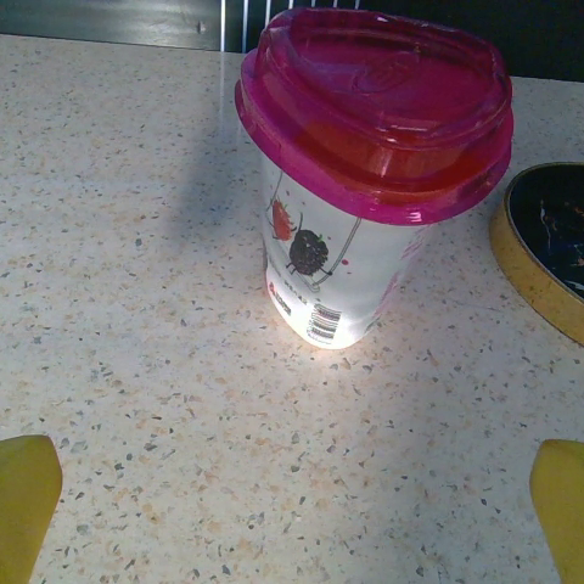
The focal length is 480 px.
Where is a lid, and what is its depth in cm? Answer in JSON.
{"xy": [382, 110], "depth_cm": 12.7}
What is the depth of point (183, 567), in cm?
14.8
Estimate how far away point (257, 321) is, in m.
0.22
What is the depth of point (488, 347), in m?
0.22
